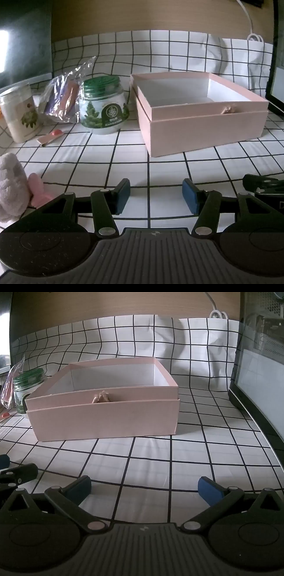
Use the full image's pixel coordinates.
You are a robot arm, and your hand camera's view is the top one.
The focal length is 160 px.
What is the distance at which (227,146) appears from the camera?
0.220m

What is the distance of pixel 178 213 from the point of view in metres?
0.145

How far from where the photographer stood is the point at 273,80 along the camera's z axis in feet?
1.006

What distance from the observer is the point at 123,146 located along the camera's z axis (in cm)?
24.2

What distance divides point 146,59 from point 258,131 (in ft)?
1.061

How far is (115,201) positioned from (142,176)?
94mm

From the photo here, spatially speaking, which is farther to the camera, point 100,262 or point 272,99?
point 272,99

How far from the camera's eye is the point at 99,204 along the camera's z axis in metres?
0.083

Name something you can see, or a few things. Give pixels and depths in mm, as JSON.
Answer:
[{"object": "grid-cloth worktop", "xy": [115, 157], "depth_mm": 222}]

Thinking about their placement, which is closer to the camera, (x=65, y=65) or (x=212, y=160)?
(x=212, y=160)

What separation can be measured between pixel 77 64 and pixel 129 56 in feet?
0.539

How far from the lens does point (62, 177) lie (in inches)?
7.50

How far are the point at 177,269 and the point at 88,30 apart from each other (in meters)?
0.543

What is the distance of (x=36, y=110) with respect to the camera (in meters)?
0.282

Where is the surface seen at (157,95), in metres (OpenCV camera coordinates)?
(0.036, -0.109, 0.367)

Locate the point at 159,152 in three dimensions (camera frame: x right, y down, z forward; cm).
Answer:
(2.2, 1.3, 21.0)

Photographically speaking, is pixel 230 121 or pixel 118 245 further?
pixel 230 121

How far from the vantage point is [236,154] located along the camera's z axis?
0.670 ft
